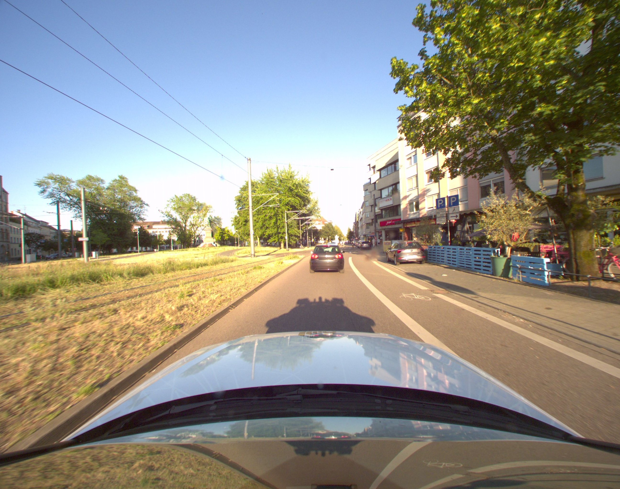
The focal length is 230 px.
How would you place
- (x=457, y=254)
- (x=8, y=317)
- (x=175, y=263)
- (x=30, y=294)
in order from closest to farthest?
1. (x=8, y=317)
2. (x=30, y=294)
3. (x=457, y=254)
4. (x=175, y=263)

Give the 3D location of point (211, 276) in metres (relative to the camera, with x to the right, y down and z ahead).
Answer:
(-4.84, 1.56, 10.92)

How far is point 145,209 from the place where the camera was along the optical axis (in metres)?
68.6

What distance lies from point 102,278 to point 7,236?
10201 cm

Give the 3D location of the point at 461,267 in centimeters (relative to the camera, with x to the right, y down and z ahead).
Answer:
(683, 113, 1078)

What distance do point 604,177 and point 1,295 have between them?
27.3 meters

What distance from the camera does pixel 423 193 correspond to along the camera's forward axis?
2732 centimetres

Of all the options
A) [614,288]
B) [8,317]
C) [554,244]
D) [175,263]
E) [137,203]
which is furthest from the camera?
[137,203]

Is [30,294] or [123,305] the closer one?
[123,305]

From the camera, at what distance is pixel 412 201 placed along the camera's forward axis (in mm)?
29466

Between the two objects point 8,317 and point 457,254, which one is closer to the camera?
point 8,317

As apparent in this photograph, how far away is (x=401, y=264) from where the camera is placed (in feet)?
46.0

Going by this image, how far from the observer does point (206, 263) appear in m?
16.7

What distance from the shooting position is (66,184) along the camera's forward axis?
50.8 meters

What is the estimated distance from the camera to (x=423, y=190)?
89.5 feet

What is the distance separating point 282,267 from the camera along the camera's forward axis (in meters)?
13.4

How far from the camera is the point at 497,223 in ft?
26.0

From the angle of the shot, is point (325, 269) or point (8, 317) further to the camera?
point (325, 269)

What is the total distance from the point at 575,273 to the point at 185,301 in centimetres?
1112

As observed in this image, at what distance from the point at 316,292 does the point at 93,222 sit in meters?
75.2

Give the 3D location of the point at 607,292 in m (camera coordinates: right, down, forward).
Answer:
(7.13, 1.18, 5.65)

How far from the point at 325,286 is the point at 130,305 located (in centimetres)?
542

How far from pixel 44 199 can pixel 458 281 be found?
78024mm
